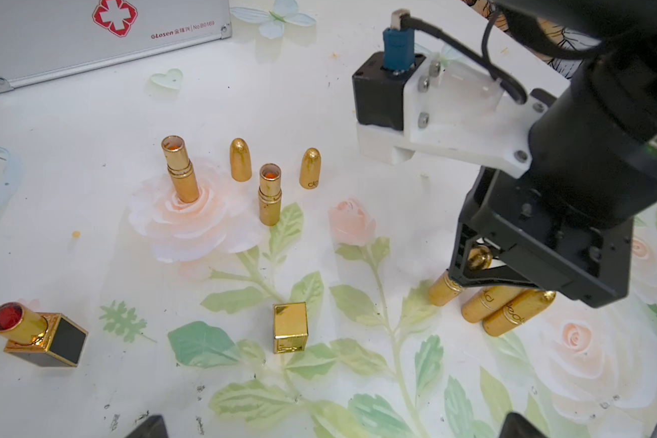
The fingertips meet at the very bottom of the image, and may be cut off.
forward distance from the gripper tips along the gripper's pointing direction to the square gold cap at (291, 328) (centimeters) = 12.0
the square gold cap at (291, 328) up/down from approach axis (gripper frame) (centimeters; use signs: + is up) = -6.5
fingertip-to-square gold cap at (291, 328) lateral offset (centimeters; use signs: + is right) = -3.2
